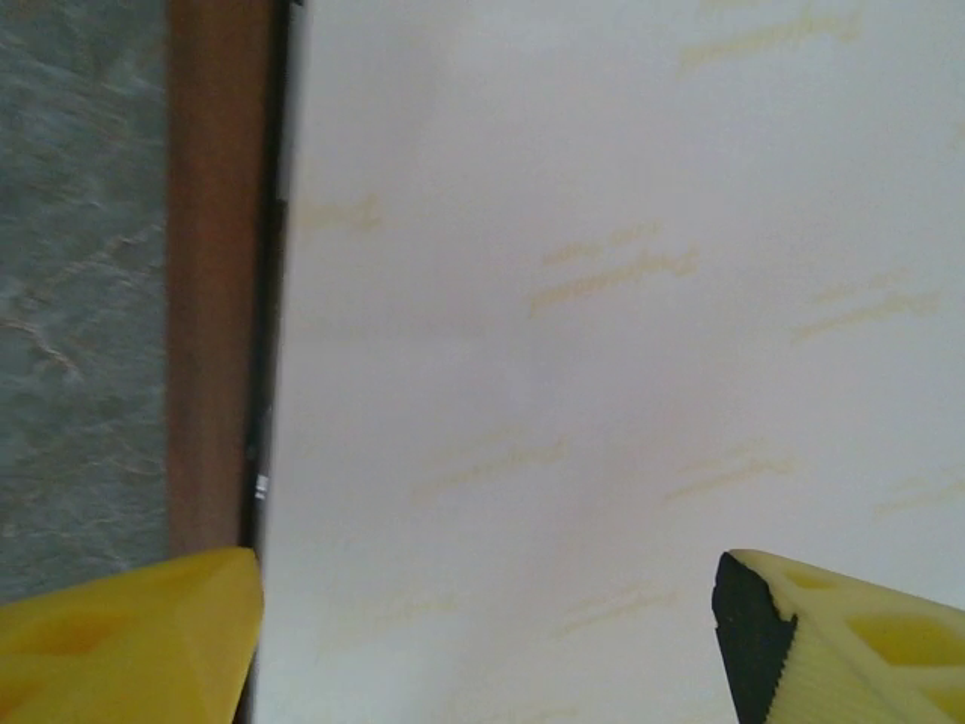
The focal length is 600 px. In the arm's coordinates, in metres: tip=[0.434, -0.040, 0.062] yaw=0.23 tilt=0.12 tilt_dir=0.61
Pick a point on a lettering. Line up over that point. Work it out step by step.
Lettering: pixel (808, 26)
Where the gripper would land: (460, 435)
Error right in the image ≈ 0.066 m
Error up in the image ≈ 0.081 m
Image right, in the arm's axes = (cos(yaw), sin(yaw)) = (cos(0.23), sin(0.23)) = (0.974, 0.228)
Image up, in the arm's axes = (-sin(yaw), cos(yaw)) = (-0.228, 0.974)
Move = error right × image right + error up × image up = 0.066 × (0.974, 0.228) + 0.081 × (-0.228, 0.974) = (0.046, 0.094) m
Goal = tip + move = (0.434, -0.040) + (0.046, 0.094) = (0.480, 0.054) m
Length of the move = √(0.046² + 0.094²) = 0.105 m
Lined up already (within 0.02 m)? 0.105 ≥ 0.02, so no
